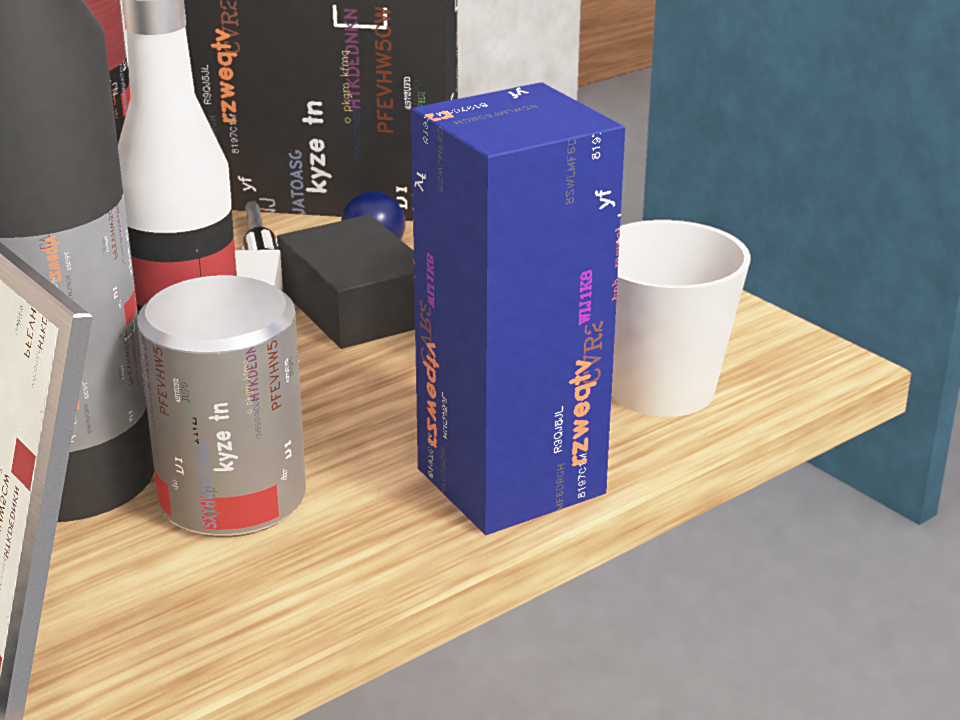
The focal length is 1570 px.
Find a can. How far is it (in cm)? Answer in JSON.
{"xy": [223, 404], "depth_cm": 72.6}
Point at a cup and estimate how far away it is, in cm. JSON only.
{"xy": [674, 320], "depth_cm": 82.7}
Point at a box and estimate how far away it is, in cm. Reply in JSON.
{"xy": [515, 299], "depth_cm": 71.3}
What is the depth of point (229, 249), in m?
0.831
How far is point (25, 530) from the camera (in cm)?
60.4
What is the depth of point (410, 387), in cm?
89.4
